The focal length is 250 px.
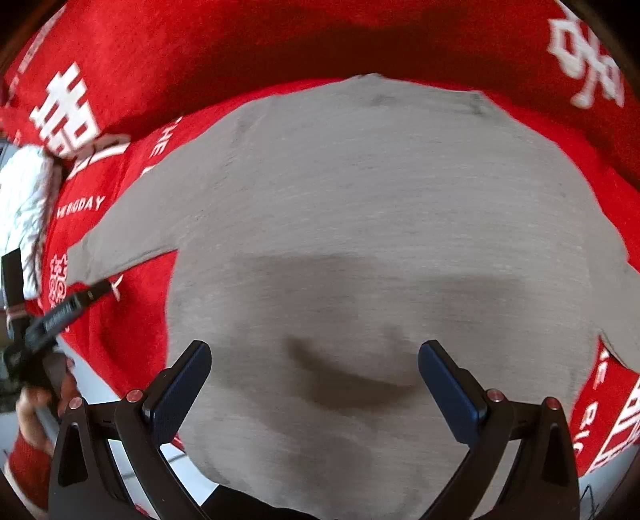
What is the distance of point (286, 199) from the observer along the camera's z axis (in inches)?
7.91

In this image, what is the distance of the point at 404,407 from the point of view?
0.15 m

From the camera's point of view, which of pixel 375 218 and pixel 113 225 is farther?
pixel 113 225

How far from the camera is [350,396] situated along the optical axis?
6.33 inches

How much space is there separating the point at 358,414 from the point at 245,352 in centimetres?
10.0

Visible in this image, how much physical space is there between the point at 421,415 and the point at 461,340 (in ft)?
0.20

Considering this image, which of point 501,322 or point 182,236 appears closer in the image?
point 501,322

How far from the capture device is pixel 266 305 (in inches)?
7.45

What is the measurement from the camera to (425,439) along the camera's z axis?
0.14 metres

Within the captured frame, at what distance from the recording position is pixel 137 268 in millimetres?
248

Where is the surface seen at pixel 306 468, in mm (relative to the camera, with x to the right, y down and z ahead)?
(-7, 163, 155)

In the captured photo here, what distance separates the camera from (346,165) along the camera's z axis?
198 mm

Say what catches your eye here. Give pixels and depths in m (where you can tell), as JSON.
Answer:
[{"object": "grey knit sweater", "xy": [360, 240], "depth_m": 0.175}, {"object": "red blanket", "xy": [280, 44]}]

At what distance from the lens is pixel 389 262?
16.9 centimetres

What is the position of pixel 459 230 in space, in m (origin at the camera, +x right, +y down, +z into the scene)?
(0.110, -0.031, 0.161)

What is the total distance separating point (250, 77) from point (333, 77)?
0.11 meters

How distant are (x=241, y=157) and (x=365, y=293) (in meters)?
0.18

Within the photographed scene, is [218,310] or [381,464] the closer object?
[381,464]
